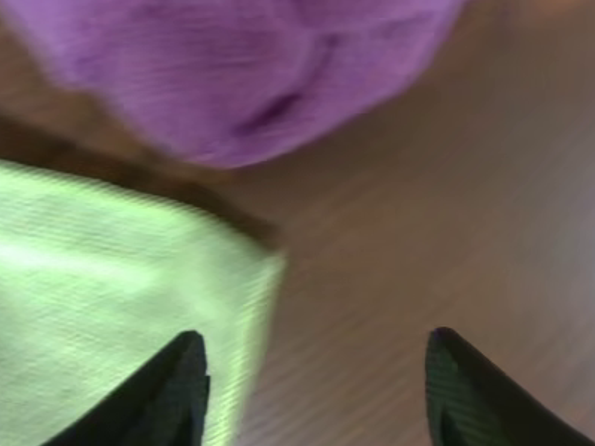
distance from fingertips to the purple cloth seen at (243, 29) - 4.0 inches.
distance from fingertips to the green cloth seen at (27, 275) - 4.8 inches.
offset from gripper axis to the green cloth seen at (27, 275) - Left: 3.9 inches, down: 1.0 inches.
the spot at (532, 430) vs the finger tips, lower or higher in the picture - Lower.
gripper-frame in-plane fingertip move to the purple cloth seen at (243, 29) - Left: 0.8 inches, up: 2.1 inches.
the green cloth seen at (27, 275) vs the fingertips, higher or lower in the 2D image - Higher.
